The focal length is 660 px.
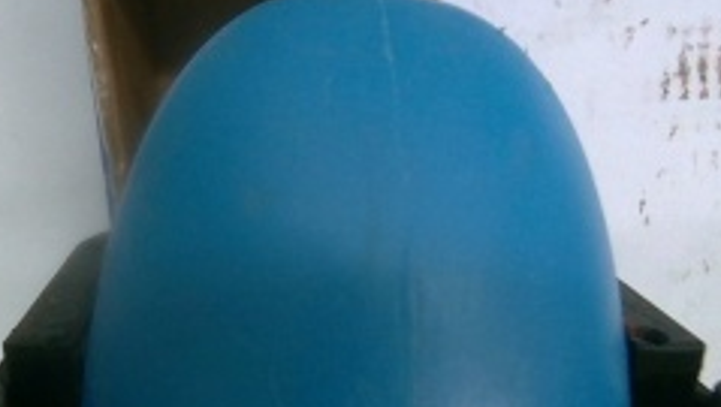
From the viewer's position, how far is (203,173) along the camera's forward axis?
7.1 cm

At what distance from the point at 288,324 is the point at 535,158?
35 mm

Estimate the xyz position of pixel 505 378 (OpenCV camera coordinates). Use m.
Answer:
(0.014, 0.017, 0.067)

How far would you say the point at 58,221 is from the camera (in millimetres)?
355

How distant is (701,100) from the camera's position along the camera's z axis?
41.4 centimetres

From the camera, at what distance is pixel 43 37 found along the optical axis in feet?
1.10

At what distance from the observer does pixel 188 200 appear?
0.07 metres

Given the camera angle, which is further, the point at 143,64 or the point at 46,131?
the point at 46,131

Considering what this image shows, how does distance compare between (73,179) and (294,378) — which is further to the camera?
(73,179)

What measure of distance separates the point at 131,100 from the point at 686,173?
1.092 feet

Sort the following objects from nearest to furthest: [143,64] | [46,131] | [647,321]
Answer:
[647,321]
[143,64]
[46,131]

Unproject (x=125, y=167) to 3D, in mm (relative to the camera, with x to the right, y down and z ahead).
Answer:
(-74, -11, 197)

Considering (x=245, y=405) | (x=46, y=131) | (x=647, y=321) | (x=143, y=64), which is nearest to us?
(x=245, y=405)

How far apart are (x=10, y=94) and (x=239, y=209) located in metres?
0.33

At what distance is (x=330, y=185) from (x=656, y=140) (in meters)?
0.39

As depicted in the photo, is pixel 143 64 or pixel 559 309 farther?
pixel 143 64

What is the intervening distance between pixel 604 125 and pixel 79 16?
11.87 inches

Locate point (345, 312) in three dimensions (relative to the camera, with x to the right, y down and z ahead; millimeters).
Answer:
(-2, 11, 65)

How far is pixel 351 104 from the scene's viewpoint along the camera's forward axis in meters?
0.07

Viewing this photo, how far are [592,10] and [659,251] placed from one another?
151 millimetres

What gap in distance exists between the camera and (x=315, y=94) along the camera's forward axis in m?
0.07

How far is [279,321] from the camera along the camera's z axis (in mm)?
64

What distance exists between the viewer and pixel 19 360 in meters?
0.07
